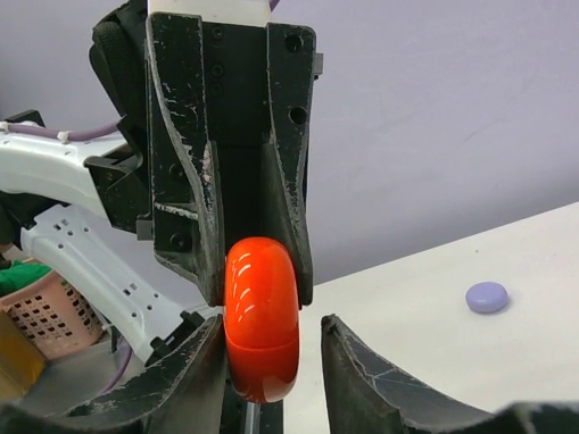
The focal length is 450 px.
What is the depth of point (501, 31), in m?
0.620
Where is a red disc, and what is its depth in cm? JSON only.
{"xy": [261, 289], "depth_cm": 12.3}
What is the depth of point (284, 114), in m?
0.176
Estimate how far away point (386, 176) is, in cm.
72.7
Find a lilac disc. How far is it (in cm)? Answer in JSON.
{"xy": [486, 298], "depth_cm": 55.3}
